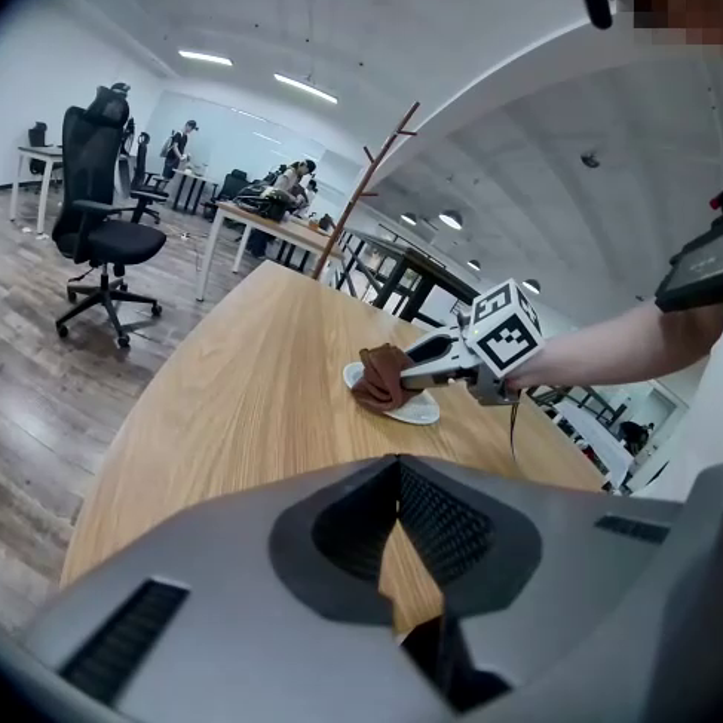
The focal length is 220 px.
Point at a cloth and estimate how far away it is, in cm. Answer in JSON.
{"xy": [379, 377], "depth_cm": 27.6}
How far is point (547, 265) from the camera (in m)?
5.057
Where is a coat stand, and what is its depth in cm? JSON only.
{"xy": [374, 164], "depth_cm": 94.5}
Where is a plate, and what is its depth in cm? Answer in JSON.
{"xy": [425, 409], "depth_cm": 36.7}
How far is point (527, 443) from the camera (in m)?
0.497
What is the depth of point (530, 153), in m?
2.534
